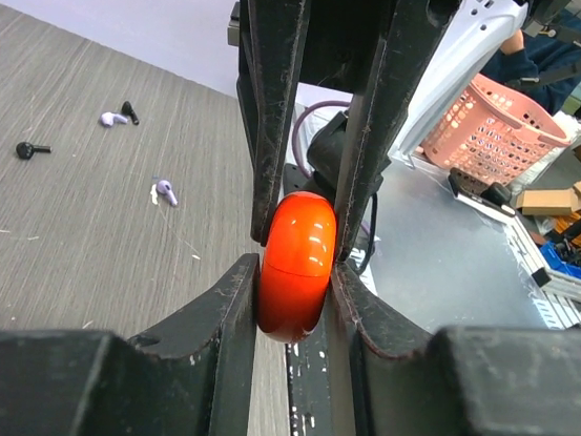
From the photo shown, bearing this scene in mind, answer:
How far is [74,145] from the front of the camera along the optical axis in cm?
44.8

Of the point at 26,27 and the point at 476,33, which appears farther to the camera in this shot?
the point at 26,27

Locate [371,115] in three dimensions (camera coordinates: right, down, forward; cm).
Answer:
(2.4, -3.0, 12.1)

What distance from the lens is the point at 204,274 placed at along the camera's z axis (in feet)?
1.35

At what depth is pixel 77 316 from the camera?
327 mm

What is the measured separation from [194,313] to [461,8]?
1.429 feet

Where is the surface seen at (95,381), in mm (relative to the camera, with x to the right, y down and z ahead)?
(-16, 13, 33)

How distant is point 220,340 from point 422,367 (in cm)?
4.1

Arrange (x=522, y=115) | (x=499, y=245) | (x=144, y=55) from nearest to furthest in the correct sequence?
(x=144, y=55), (x=499, y=245), (x=522, y=115)

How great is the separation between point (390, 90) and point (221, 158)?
45.4cm

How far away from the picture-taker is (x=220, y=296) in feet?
0.34

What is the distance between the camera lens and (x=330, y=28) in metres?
0.15

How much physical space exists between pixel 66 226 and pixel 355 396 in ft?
1.24

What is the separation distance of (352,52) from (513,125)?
766 millimetres

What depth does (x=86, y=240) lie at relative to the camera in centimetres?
37.7

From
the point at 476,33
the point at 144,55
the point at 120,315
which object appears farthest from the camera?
the point at 144,55

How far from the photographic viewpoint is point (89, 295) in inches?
13.50

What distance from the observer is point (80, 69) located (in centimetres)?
54.5

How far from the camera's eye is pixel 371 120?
0.12m

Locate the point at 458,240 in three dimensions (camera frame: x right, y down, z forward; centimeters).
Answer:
(29.0, 3.8, 70.5)

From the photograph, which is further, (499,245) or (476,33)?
(499,245)

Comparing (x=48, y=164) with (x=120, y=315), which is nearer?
(x=120, y=315)

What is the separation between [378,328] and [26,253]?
1.155 ft
